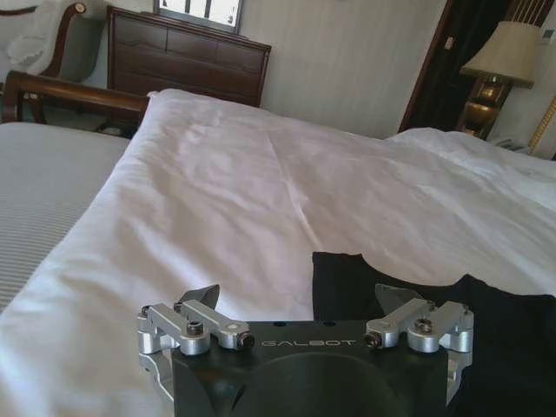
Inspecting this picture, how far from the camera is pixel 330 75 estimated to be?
3236 mm

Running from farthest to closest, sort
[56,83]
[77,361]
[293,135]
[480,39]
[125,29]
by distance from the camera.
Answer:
[480,39]
[125,29]
[56,83]
[293,135]
[77,361]

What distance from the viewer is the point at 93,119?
277.3 cm

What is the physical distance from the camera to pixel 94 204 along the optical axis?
0.47m

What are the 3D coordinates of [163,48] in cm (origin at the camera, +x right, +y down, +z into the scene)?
(-84.5, -119.6, 246.6)

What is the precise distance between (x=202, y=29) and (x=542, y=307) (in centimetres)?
265.8

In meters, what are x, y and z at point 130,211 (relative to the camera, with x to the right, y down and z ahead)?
(-0.192, -0.002, 0.438)

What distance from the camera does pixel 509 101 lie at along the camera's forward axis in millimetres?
2330

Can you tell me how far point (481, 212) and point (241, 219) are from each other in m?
0.56

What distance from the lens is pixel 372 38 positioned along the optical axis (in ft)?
10.34

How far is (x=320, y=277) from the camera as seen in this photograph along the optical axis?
0.32 meters

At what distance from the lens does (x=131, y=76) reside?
8.226 feet

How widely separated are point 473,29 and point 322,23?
133.8 cm

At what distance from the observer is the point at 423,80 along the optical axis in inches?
129.85

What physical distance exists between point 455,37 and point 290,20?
1518 mm

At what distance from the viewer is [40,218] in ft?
2.23

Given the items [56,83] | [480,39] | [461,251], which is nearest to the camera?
[461,251]

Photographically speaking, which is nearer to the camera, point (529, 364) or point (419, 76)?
point (529, 364)

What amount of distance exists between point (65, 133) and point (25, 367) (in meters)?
1.12

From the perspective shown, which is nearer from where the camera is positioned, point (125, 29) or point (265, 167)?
point (265, 167)

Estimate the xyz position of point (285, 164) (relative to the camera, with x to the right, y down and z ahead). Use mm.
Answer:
(11, -105, 740)

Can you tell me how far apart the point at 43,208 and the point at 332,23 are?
3.02 metres
